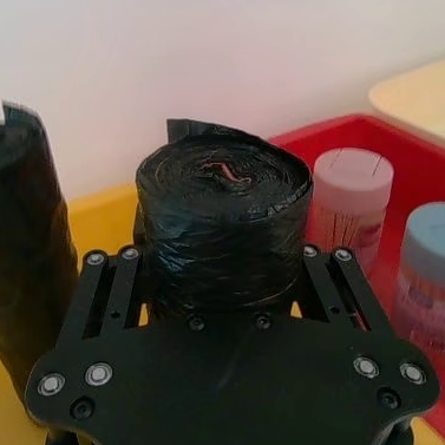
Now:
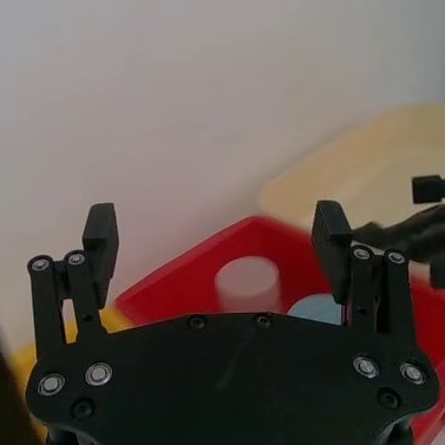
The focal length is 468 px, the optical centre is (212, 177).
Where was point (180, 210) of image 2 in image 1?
[270, 97]
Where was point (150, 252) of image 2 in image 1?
hidden
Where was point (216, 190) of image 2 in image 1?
[315, 84]
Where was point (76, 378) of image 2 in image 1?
on the gripper
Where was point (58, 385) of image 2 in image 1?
on the gripper
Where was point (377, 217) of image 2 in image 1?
out of view
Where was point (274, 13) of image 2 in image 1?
out of view
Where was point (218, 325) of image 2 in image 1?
on the gripper
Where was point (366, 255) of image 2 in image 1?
on the gripper
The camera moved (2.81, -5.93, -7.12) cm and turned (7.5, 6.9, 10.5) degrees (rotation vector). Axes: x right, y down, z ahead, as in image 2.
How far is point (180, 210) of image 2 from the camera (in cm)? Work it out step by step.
Match in image 1: (270, 97)
Lens distortion: small
Without the rotation = (270, 97) rotated by (-7.5, -6.9, -10.5) degrees = (203, 155)
Parallax in y = 155 - 210 = -55 px
Pixels from centre = 155 - 177 = -22 px
Depth = (focal length * move down - pixels from centre * move ahead) / parallax = (468 * (-5.93) - (-22) * (-7.12)) / (-55) = (-2775.24 - 156.64) / (-55) = -2931.88 / (-55) = 53.3 cm
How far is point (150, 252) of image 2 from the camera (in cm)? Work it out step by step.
Match in image 1: hidden, so can't triangulate
Estimated depth ~ 51.2 cm
